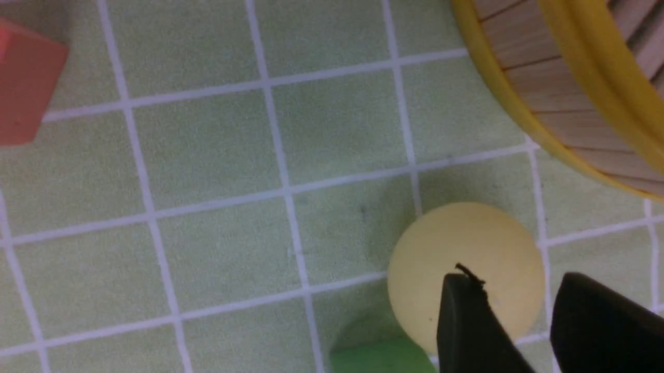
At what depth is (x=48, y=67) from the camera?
0.153m

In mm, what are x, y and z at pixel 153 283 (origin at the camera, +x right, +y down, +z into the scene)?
(-68, 34, 176)

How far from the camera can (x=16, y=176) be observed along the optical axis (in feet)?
0.540

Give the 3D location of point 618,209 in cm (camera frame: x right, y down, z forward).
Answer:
(11.9, 0.7, 19.8)

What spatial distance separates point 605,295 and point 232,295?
4.99 inches

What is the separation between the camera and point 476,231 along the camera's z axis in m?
0.154

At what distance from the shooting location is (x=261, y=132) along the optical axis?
174 mm

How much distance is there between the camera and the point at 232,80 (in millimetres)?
171

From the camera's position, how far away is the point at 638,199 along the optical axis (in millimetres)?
198

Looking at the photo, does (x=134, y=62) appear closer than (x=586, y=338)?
No

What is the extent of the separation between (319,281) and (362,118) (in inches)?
2.59

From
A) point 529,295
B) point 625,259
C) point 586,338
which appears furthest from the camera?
point 625,259

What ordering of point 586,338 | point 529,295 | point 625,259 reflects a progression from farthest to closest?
point 625,259 → point 529,295 → point 586,338

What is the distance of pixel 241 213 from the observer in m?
0.176

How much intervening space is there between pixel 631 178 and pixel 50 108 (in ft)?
0.676

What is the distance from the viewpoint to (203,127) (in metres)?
0.171

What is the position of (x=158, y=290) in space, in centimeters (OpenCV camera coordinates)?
(-6.6, 3.7, 17.6)

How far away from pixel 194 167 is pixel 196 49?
0.138ft

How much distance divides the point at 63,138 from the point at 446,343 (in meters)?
0.144

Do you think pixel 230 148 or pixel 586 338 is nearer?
pixel 586 338

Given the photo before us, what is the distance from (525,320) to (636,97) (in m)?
0.081

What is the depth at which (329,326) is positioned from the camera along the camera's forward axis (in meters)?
0.187

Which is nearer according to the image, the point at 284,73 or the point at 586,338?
the point at 586,338
